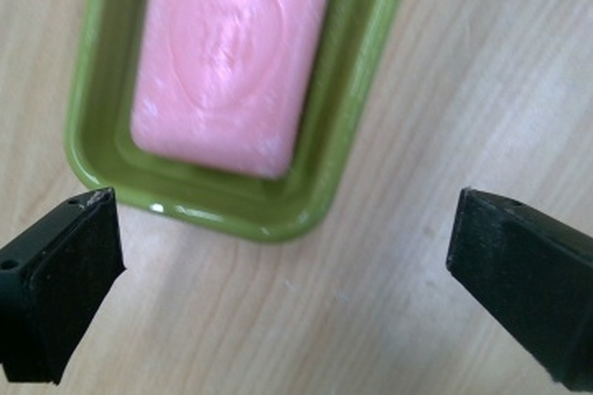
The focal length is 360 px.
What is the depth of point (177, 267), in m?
0.163
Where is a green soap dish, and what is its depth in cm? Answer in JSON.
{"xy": [266, 209], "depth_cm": 12.2}
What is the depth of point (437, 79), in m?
0.137
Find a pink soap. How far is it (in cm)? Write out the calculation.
Position in the image: (228, 48)
Opposite edges: (138, 66), (305, 90)
Apparent span = sqrt((305 - 138)^2 + (90 - 66)^2) = 169 px
Actual span: about 5.2 cm
Depth = focal length * actual span / apparent span = 360 * 5.2 / 169 = 11.1 cm
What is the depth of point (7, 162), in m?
0.161
